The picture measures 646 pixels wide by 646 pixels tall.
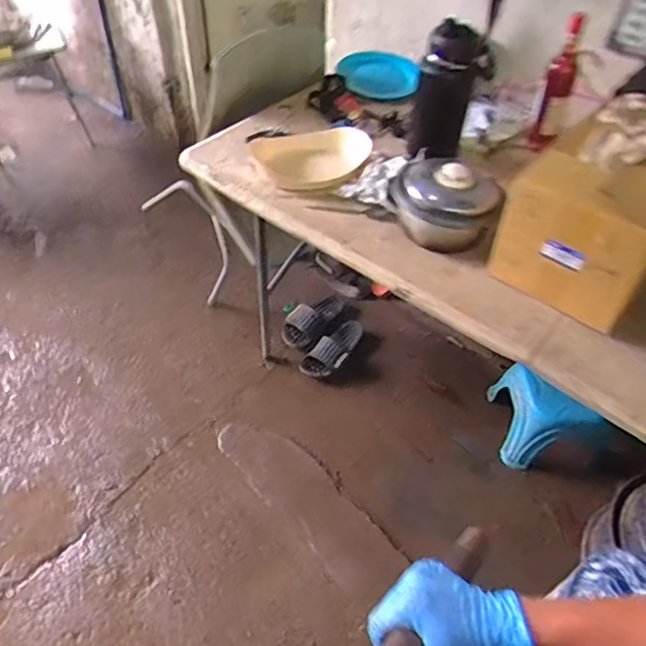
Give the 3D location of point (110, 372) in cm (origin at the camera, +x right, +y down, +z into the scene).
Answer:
(-68.2, 16.0, 174.2)

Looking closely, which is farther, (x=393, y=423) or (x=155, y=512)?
(x=393, y=423)

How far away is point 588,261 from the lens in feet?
2.90

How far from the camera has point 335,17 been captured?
1.61 meters

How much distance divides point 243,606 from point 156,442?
504mm

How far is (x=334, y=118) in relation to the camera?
139.2 cm

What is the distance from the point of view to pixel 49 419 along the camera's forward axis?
159.9cm

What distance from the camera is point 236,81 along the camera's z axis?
132.0cm

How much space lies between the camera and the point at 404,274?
3.532 ft

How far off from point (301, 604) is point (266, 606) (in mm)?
85

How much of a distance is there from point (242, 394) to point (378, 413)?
1.418ft

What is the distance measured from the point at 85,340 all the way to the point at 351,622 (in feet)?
3.86

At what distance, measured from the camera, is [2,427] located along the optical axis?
5.113 ft

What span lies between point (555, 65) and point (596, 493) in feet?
3.47

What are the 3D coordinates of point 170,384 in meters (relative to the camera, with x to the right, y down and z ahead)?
(-0.484, 0.194, 1.723)

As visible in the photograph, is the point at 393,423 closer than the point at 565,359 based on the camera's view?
No

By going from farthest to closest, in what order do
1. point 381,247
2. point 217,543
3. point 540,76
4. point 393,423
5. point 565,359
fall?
point 393,423 → point 217,543 → point 540,76 → point 381,247 → point 565,359

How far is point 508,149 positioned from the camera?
4.593 feet

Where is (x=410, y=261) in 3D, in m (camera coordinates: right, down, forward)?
(0.172, -0.120, 1.067)

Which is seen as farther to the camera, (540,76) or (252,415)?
(252,415)

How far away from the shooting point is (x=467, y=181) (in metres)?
1.04

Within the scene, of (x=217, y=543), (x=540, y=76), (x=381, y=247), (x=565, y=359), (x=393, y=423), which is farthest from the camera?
(x=393, y=423)

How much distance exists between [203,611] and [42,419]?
746 mm
